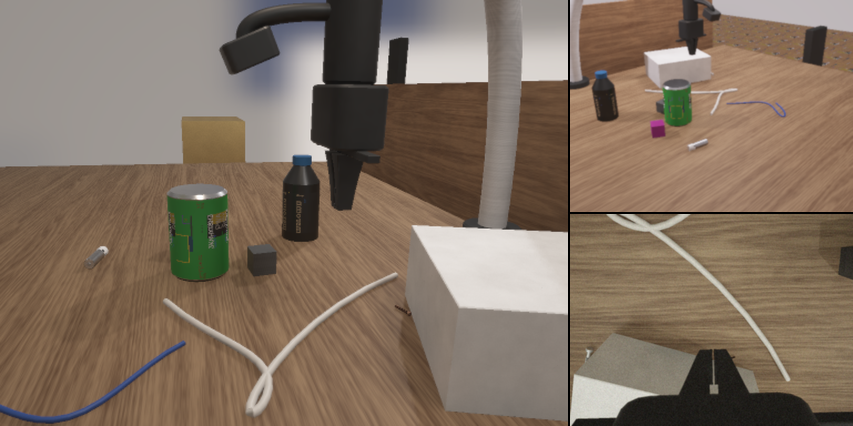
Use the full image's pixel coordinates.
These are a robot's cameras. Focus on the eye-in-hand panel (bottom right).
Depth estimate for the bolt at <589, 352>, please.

approximately 27.5 cm

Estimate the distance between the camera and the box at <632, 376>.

approximately 21.6 cm

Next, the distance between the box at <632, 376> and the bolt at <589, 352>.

approximately 10.0 cm

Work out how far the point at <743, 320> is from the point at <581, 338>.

approximately 21.3 cm

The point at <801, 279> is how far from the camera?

approximately 24.9 cm

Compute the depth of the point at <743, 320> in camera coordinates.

approximately 26.9 cm

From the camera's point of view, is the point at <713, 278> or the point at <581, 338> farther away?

the point at <581, 338>

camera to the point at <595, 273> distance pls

approximately 24.4 cm

